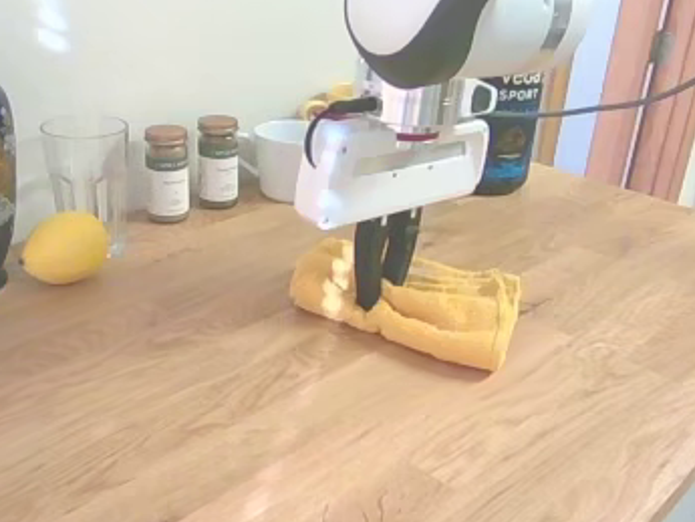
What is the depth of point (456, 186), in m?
0.71
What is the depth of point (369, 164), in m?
0.62
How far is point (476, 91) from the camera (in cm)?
65.2
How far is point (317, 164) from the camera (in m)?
0.60
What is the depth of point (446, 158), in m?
0.68
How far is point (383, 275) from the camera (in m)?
0.69
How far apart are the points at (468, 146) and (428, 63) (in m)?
0.24
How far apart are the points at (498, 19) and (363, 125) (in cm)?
16.0
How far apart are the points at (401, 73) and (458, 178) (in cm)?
23.5
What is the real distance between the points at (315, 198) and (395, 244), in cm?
12.4
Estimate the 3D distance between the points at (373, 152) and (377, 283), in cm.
12.9
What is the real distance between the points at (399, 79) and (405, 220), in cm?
21.1
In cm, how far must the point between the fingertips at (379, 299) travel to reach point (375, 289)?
2.8
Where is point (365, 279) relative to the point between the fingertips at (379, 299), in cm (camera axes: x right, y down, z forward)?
-1.5, -1.9, -1.9
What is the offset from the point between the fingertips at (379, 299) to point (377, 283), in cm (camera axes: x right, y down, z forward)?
-0.5, -1.6, -2.8
